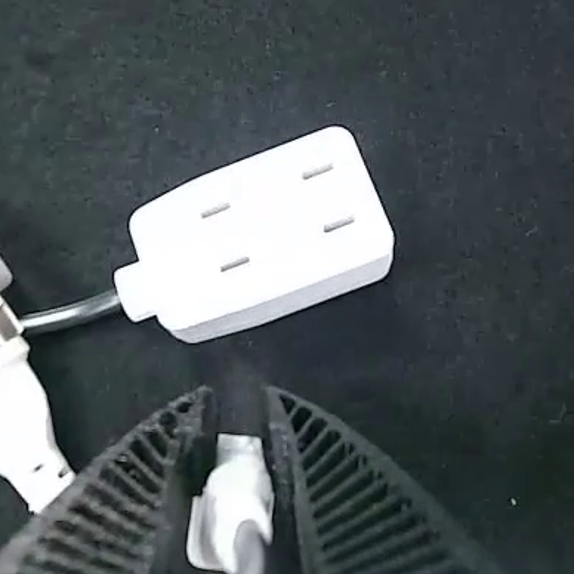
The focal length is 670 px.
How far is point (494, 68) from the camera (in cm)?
16.7
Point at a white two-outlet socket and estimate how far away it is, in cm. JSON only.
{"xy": [261, 238], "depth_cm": 14.0}
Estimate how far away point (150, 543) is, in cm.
9.6
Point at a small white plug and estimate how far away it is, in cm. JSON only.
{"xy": [228, 497], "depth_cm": 11.9}
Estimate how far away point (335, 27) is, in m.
0.167
